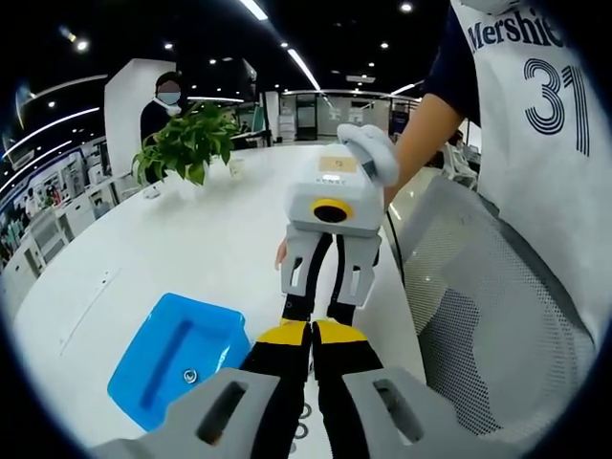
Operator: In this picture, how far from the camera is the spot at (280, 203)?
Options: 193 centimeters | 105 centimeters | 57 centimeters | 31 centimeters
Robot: 57 centimeters
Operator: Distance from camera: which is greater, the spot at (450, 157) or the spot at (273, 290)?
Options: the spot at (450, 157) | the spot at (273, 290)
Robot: the spot at (450, 157)
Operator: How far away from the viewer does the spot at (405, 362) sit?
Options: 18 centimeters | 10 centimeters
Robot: 18 centimeters
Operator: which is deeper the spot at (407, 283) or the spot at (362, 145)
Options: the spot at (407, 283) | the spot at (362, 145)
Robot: the spot at (407, 283)
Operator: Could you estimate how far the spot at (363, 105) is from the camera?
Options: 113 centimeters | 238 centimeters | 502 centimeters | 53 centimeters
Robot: 502 centimeters
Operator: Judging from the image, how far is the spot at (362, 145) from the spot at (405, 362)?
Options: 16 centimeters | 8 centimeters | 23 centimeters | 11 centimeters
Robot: 23 centimeters
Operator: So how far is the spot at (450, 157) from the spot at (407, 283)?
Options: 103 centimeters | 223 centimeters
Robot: 223 centimeters
